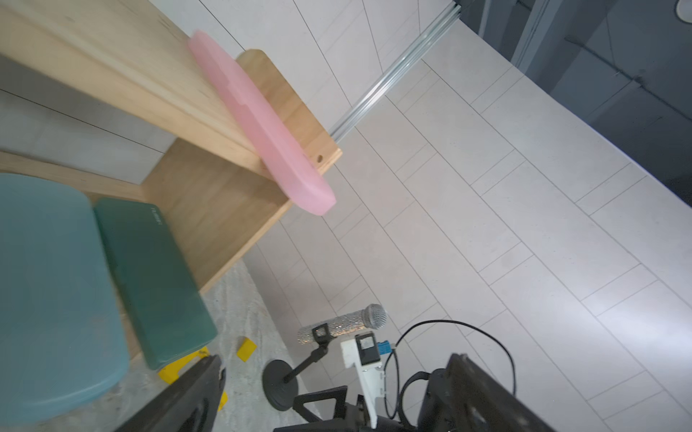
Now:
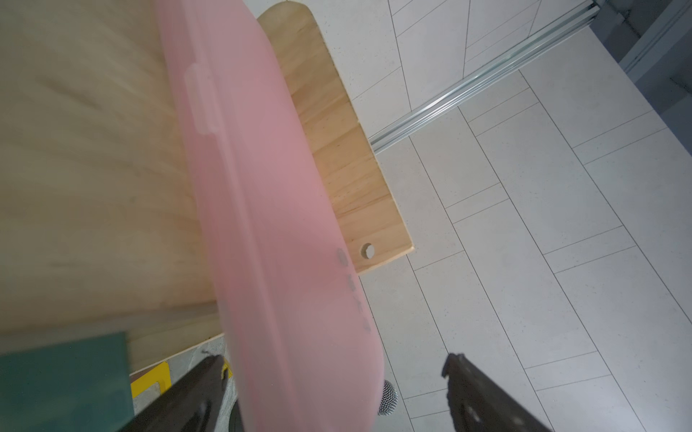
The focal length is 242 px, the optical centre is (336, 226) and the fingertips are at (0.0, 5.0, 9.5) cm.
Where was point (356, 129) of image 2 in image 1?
[304, 105]
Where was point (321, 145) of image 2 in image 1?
[285, 117]
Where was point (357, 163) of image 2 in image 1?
[308, 121]
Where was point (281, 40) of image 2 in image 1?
[251, 70]
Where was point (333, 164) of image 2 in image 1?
[294, 125]
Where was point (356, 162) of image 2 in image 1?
[307, 120]
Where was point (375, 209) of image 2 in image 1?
[318, 138]
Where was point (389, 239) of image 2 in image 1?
[328, 149]
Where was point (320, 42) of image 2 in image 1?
[273, 67]
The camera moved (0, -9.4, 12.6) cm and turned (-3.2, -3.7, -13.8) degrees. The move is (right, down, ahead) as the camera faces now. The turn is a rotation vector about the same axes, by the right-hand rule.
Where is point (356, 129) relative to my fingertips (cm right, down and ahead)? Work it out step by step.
Match in image 1: (304, 105)
Lens distortion: small, but non-square pixels can throw off triangulation
Depth by eye: about 14.0 cm
Right of the camera: about 1.1 cm
Down from the camera: about -5.3 cm
From the fingertips = (right, down, depth) - fingertips = (1.1, -5.3, 14.0) - (0.0, 5.0, 9.5) = (1.1, -10.3, 4.5) cm
Would closing now pinch that exact spot? no
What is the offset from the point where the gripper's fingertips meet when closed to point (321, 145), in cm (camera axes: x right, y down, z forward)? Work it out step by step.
Match in image 1: (285, 117)
Lens distortion: small, but non-square pixels can throw off triangulation
Depth by eye: about 14.5 cm
Right of the camera: about -0.9 cm
Down from the camera: about -4.6 cm
From the fingertips = (right, down, depth) - fingertips = (-0.9, -4.6, 14.5) - (0.0, 5.0, 9.5) = (-0.9, -9.6, 5.0) cm
Would closing now pinch that exact spot? no
